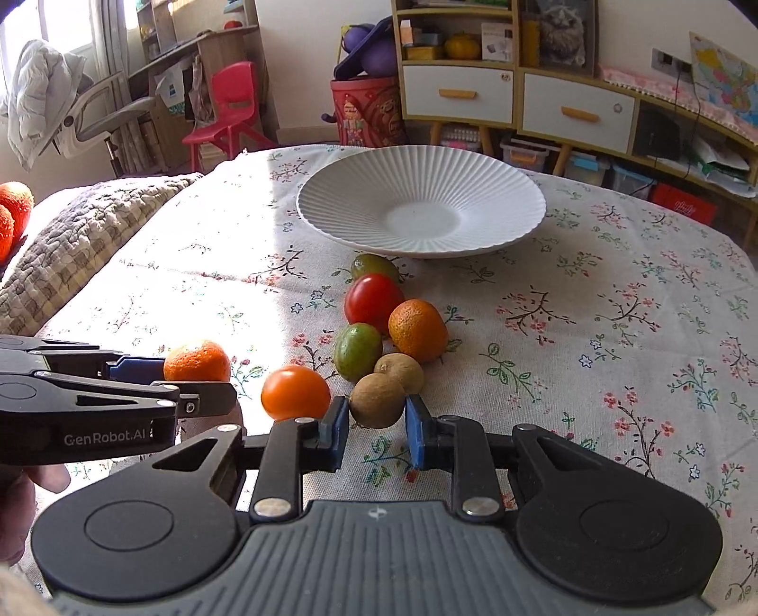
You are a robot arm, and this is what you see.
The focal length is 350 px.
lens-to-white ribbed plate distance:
33.0 cm
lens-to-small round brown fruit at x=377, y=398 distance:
13.8 cm
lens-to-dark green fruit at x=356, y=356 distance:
19.1 cm
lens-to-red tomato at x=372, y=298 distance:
21.1 cm
